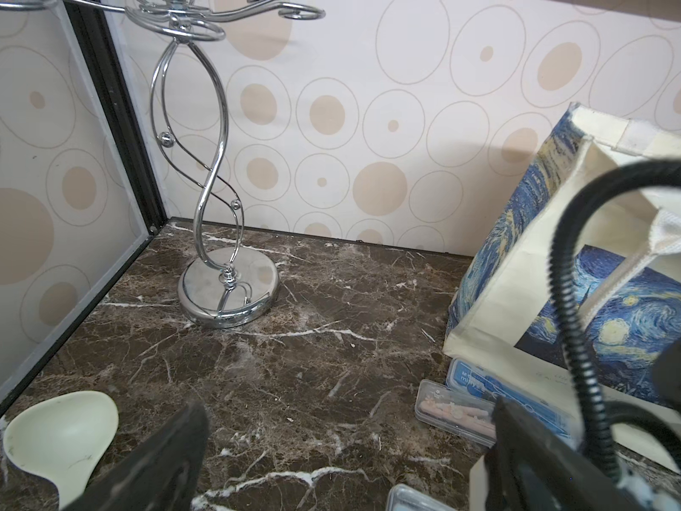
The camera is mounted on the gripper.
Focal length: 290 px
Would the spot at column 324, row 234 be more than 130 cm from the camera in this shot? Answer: no
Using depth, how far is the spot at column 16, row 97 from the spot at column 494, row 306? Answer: 59 cm
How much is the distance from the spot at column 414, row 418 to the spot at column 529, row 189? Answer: 27 cm
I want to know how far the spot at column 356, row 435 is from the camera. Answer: 32 cm
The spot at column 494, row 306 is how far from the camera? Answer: 33 cm
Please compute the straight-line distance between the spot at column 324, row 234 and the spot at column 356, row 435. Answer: 37 cm
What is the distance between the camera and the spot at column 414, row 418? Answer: 34 cm
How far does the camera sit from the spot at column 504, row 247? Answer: 31 cm
